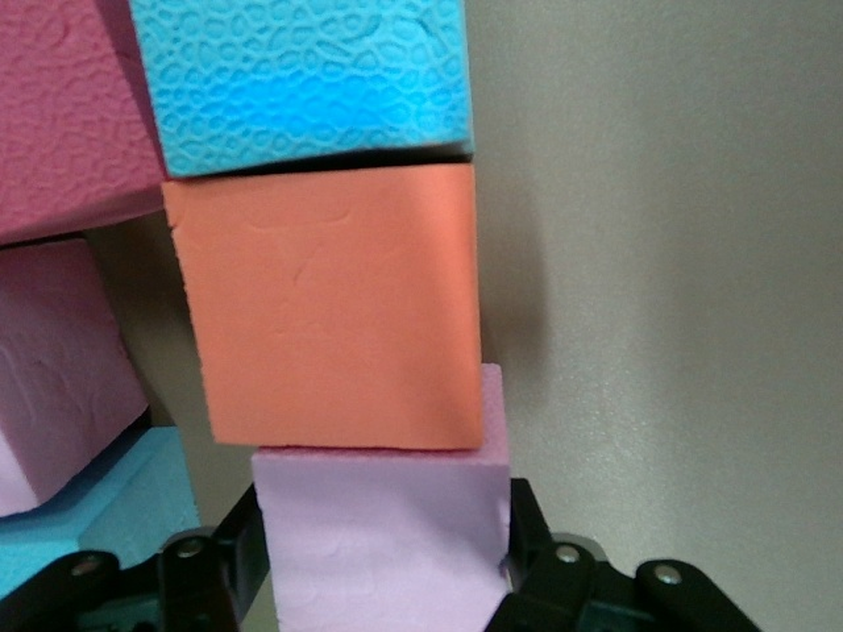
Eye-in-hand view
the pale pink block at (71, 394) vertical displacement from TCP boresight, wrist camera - up 43 mm
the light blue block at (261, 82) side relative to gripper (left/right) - left
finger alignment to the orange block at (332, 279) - left 8 mm, up 76 mm
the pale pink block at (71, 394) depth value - 146 mm
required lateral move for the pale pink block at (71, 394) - left
